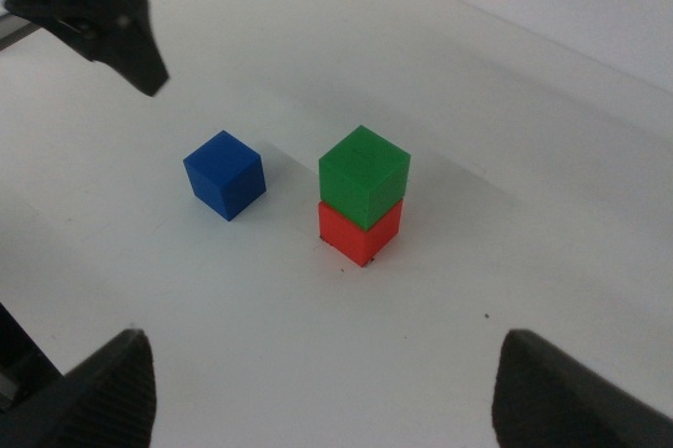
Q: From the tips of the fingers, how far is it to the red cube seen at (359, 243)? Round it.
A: It's 34cm.
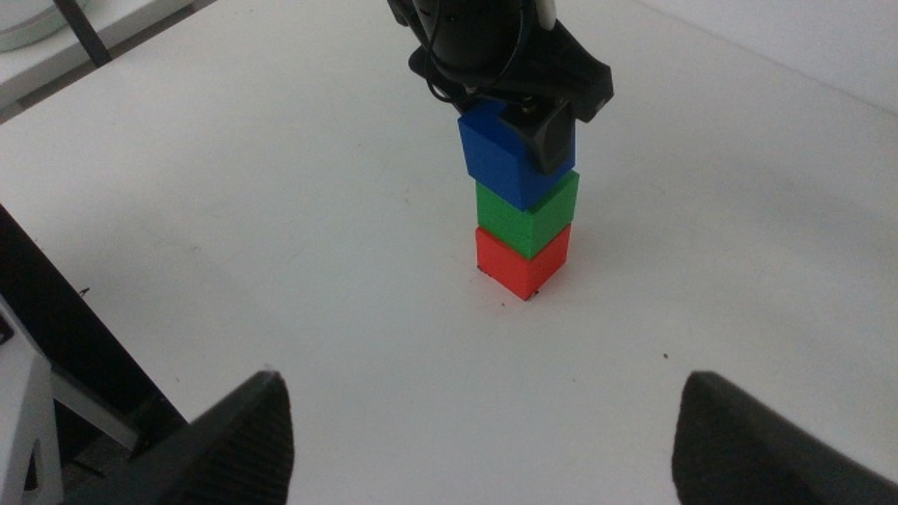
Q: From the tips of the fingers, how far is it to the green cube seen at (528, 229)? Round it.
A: It's 30cm.
